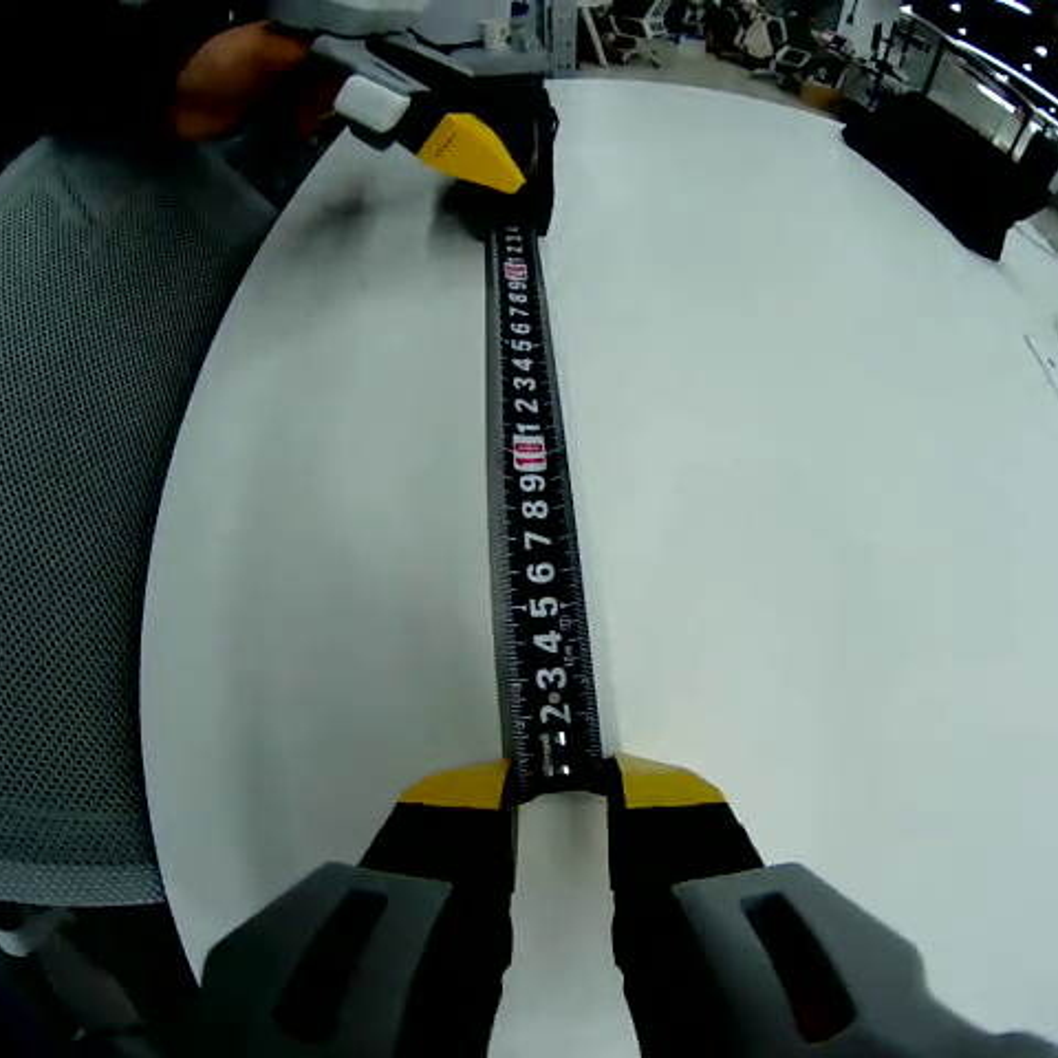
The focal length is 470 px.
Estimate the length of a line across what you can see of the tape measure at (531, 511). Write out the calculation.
True size ~ 2.4 cm
Edges: (493, 515), (571, 507)
Apparent size = sqrt((571 - 493)**2 + (515 - 507)**2) = 78 px
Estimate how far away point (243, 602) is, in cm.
14.3
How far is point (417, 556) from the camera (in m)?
0.148
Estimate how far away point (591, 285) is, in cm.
19.0
